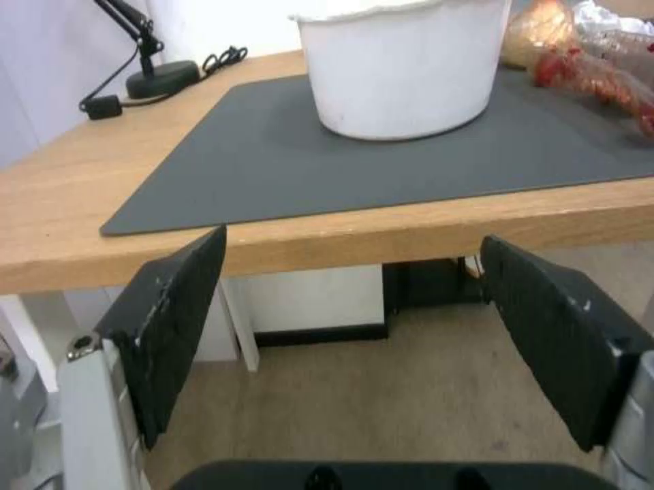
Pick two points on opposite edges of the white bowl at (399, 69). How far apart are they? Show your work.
Real size ≈ 18.5 cm
Edges: (308, 69), (496, 69)
Apparent size = 496 − 308 = 188 px
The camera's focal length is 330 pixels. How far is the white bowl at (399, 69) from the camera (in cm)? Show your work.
Distance from the camera = focal length × real size ÷ apparent size = 330 × 18.5 ÷ 188 = 32.5 cm
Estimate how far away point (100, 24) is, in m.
0.815
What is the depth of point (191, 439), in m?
1.068
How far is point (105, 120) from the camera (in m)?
0.596
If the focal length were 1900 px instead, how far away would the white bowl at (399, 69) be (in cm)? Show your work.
Distance from the camera = focal length × real size ÷ apparent size = 1900 × 18.5 ÷ 188 = 187.0 cm
